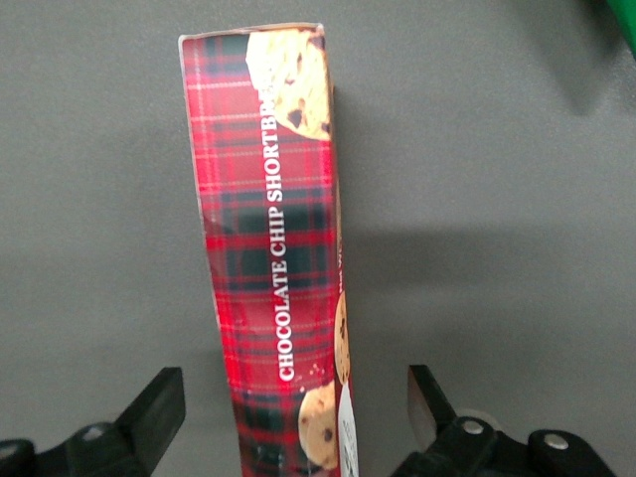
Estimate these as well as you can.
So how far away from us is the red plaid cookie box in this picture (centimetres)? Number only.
10.3
